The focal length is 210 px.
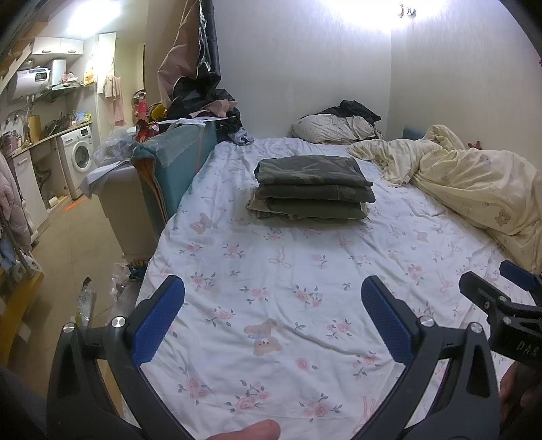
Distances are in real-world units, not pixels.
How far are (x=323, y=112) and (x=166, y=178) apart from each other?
1393 mm

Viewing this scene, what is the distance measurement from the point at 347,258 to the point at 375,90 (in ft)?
5.526

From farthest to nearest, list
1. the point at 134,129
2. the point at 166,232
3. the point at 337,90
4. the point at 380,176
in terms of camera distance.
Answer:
the point at 337,90, the point at 380,176, the point at 134,129, the point at 166,232

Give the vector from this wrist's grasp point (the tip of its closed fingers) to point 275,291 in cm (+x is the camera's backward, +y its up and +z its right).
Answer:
(-22.1, -9.3, 0.8)

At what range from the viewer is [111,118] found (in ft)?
6.317

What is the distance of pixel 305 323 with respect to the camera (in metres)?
0.297

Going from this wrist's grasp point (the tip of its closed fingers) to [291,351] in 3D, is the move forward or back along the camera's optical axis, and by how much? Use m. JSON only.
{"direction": "forward", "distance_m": 0.126}

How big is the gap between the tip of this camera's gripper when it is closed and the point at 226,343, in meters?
0.207

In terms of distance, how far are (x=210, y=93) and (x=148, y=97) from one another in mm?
733

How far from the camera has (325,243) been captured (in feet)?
1.543

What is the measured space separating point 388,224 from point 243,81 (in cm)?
140.7

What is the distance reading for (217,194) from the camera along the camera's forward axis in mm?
616

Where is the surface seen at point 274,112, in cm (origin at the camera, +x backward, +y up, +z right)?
(-146.8, 81.0, 2.2)

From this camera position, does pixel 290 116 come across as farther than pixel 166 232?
Yes

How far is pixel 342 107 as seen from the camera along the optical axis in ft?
4.532

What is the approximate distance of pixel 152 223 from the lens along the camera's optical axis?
0.504m

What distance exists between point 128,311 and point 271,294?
0.681 m

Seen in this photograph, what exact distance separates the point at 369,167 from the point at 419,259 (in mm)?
723

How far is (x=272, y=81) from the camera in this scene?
4.377 feet

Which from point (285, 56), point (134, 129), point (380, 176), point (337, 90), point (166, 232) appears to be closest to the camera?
point (166, 232)

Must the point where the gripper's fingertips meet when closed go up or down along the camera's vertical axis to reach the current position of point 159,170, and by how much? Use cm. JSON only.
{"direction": "up", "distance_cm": 14.5}

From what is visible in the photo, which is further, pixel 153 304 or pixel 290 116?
pixel 290 116

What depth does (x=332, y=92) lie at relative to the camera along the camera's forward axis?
4.593 ft

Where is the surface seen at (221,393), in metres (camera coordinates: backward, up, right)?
(-0.192, -0.225, -0.065)

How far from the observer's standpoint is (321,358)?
245 mm

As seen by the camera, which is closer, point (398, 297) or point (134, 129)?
point (398, 297)

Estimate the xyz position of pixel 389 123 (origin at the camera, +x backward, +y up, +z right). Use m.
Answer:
(-1.524, 0.848, 1.050)
